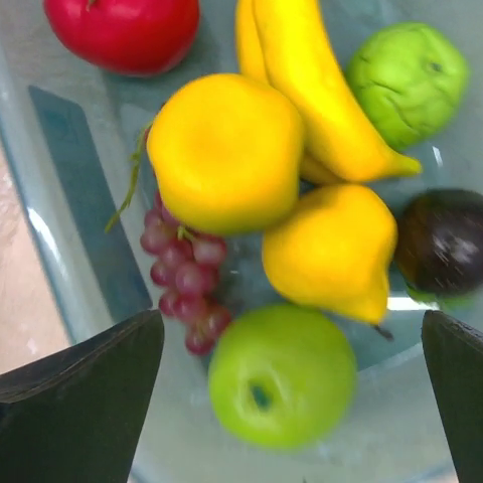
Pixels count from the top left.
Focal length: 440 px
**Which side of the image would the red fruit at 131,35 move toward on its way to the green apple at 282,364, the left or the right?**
right

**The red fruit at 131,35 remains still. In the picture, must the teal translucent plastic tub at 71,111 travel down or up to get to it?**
up

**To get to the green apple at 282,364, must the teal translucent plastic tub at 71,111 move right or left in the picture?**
right

